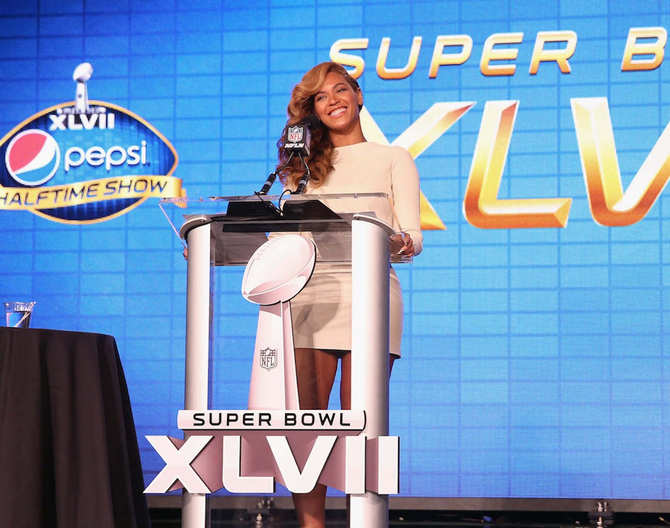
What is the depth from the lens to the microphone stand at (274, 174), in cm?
1054.0
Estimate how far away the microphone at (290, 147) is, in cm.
1068.5
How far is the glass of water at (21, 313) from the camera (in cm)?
1124.1
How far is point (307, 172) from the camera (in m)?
10.624
